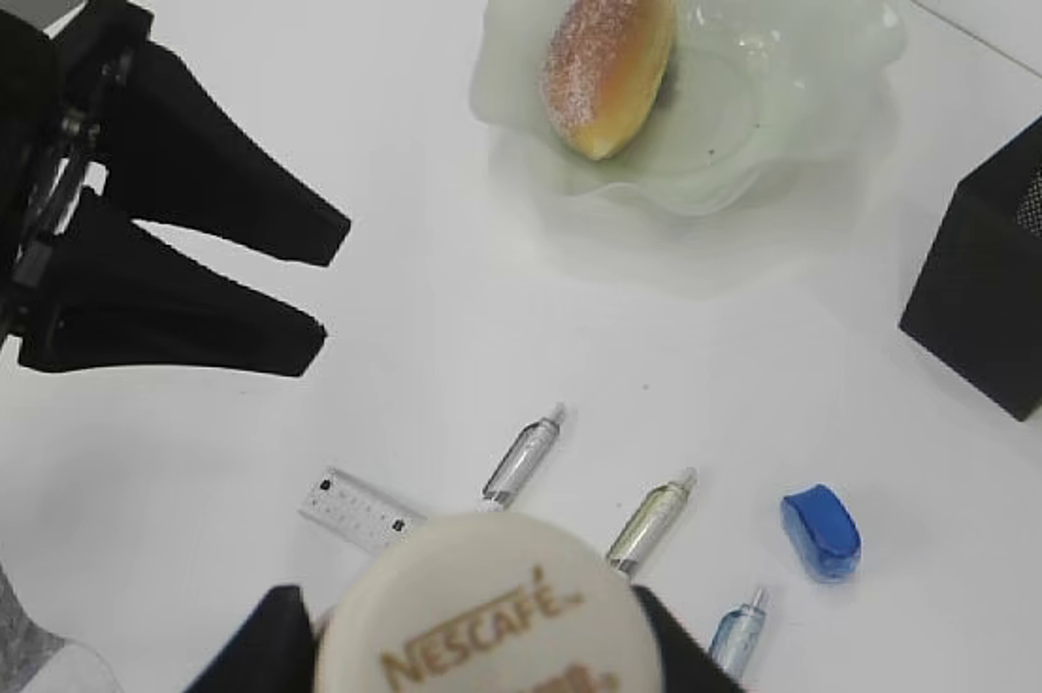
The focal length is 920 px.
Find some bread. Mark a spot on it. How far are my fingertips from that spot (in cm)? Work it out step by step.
Where the fingertips would meet: at (452, 610), depth: about 12.1 cm
Bread: at (611, 66), depth: about 52.3 cm
Forward = object depth - fingertip depth = 52.3 - 12.1 = 40.2 cm
Right of the fingertips: about 8.6 cm
Down from the fingertips: about -22.3 cm
Straight-line distance = sqrt(forward^2 + right^2 + down^2) = sqrt(40.2^2 + 8.6^2 + (-22.3)^2) = 46.8 cm
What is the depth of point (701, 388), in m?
0.47
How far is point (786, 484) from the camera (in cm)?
43.8
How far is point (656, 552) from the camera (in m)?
0.44
